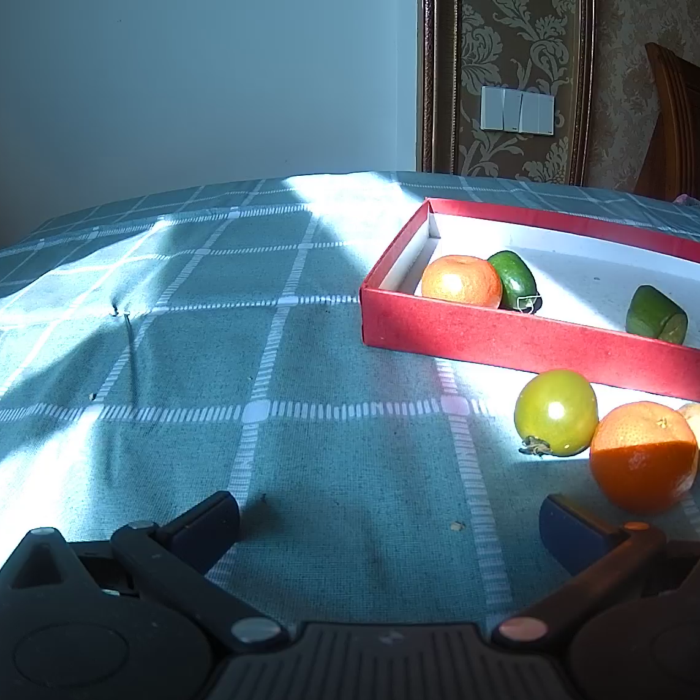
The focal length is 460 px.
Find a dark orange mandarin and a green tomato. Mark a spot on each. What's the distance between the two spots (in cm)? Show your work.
Dark orange mandarin: pixel (642, 449), depth ≈ 14.1 cm
Green tomato: pixel (556, 418), depth ≈ 16.3 cm
Difference in the image plane ≈ 2.7 cm
Depth difference = 16.3 - 14.1 = 2.2 cm
Total distance = √(difference in the image plane² + depth difference²) = √(2.7² + 2.2²) = 3.5 cm
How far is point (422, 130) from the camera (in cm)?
73.5
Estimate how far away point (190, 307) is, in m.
0.285
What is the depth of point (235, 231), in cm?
40.2
